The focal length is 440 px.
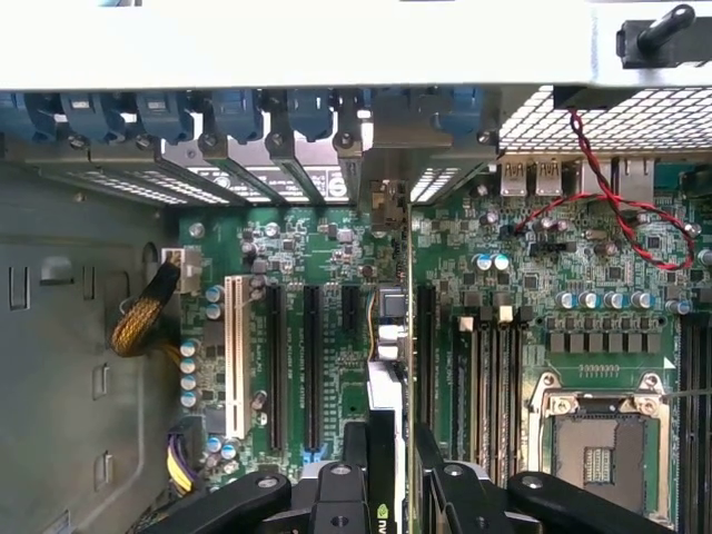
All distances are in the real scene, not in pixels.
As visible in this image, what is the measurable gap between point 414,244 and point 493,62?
15.6 centimetres

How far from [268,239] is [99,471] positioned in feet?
0.43

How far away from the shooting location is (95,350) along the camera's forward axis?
0.18m

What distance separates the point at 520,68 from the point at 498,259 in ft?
0.51

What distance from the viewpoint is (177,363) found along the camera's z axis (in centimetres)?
24.2

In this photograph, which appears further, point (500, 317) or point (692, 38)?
point (500, 317)

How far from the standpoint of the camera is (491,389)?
0.780 ft

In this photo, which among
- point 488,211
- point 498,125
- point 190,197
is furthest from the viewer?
point 488,211

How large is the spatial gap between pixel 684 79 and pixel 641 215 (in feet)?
0.53

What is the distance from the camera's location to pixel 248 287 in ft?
0.77

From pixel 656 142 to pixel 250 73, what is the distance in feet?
0.60

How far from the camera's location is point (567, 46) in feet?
0.28

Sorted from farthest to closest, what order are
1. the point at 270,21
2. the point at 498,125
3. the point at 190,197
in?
the point at 190,197
the point at 498,125
the point at 270,21

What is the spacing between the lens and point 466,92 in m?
0.11

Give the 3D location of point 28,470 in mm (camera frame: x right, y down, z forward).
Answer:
(-109, 66, 145)

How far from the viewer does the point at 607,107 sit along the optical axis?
109 mm

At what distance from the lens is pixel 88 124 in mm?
120

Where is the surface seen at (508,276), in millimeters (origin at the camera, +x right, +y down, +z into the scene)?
(84, 2, 238)

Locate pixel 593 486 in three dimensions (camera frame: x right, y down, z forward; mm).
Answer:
(131, 118, 238)

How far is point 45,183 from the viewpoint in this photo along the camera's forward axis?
0.15 meters

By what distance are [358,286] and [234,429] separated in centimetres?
10.1

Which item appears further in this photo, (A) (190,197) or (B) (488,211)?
(B) (488,211)

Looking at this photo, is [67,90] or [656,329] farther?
[656,329]
